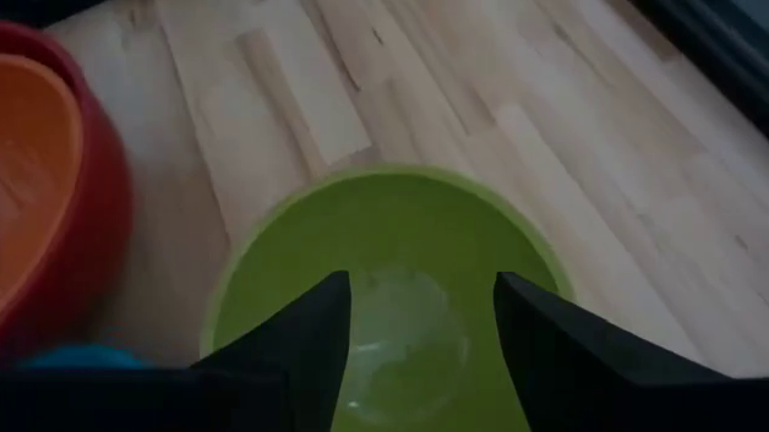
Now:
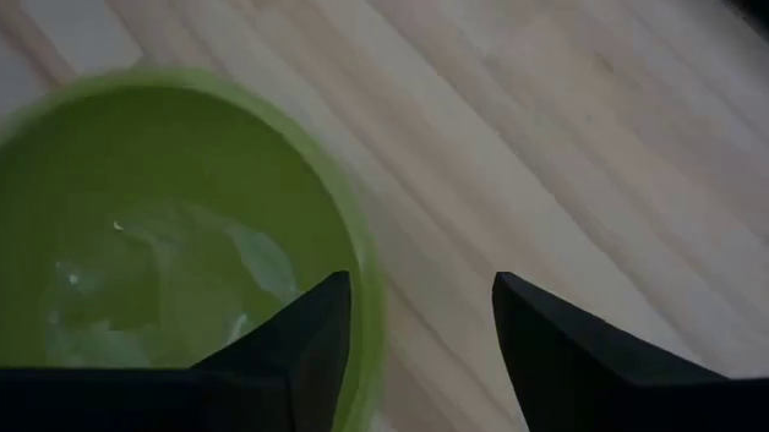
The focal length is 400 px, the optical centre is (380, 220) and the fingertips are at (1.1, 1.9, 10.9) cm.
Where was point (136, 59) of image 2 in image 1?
[365, 147]
